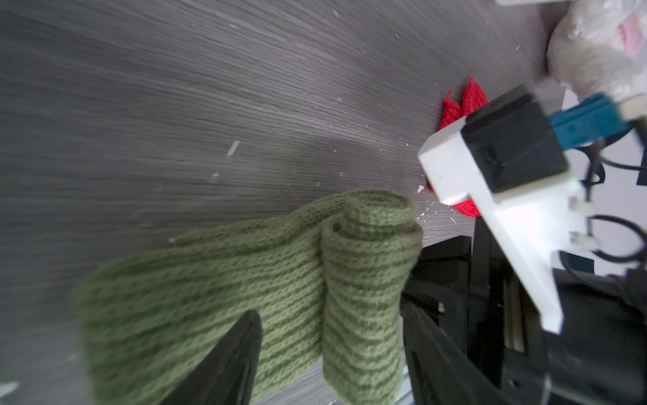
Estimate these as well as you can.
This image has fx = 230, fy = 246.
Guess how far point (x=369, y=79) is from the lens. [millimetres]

170 millimetres

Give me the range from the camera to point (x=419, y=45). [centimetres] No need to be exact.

20 centimetres

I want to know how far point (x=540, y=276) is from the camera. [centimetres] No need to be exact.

9 centimetres

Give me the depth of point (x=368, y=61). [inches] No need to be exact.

7 inches

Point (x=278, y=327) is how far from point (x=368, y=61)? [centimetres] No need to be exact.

17 centimetres

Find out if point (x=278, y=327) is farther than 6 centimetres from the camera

yes

